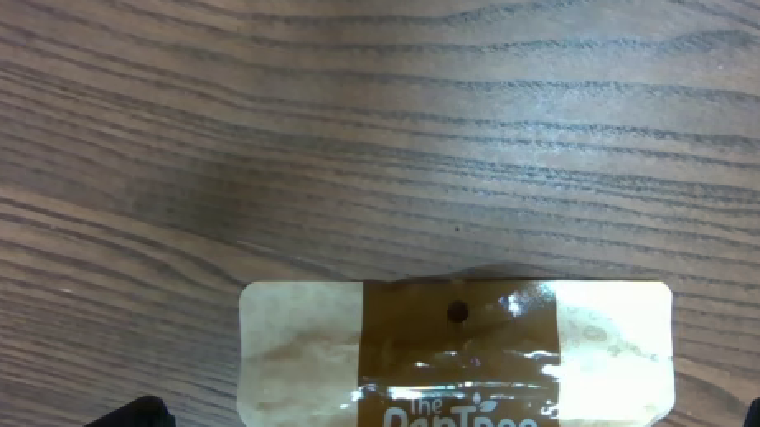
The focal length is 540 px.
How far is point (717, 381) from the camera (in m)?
0.210
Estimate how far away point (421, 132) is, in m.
0.184
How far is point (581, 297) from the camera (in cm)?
19.7
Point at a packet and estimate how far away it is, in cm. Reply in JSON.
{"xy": [454, 401], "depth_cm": 18.8}
